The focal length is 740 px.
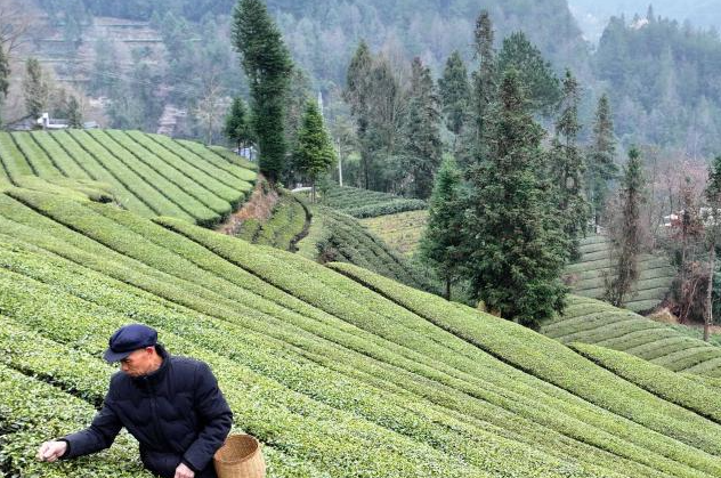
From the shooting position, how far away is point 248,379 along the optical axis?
14.1 meters

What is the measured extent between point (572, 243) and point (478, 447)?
56023 mm

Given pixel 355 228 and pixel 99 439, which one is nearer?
pixel 99 439

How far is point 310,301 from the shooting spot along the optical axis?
28695 millimetres

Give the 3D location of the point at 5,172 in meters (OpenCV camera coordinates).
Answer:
(-25.89, -4.78, 54.25)

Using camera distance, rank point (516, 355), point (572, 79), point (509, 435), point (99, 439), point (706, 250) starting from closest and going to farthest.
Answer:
point (99, 439) < point (509, 435) < point (516, 355) < point (706, 250) < point (572, 79)

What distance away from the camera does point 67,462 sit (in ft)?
26.8

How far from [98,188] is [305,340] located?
31.8 m

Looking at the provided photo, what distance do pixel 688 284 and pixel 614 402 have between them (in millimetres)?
44118

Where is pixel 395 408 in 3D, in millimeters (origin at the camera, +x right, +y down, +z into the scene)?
(735, 3580, 15384)

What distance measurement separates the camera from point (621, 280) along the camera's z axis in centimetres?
6084

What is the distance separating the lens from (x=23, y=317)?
14.2 metres

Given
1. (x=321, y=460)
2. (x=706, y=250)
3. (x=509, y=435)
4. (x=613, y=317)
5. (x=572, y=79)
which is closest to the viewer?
(x=321, y=460)

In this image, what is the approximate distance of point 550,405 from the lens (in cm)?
2193

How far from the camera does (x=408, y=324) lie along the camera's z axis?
2853cm

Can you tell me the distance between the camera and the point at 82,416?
950 centimetres

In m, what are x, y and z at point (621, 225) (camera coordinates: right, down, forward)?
(21.45, -1.08, 61.12)

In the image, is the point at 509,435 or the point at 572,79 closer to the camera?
the point at 509,435

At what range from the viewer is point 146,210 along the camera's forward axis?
49413 millimetres

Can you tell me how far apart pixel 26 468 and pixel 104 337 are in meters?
6.47

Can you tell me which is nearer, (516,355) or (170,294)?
(170,294)

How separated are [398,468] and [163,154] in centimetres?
6271

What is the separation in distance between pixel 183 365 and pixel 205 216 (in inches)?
1694
